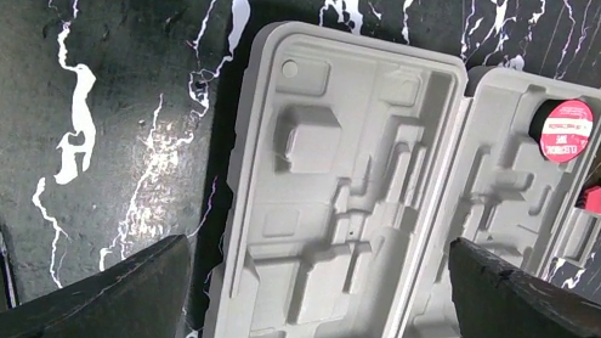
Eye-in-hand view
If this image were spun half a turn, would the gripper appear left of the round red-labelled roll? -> No.
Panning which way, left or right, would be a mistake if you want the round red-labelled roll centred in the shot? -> Left.
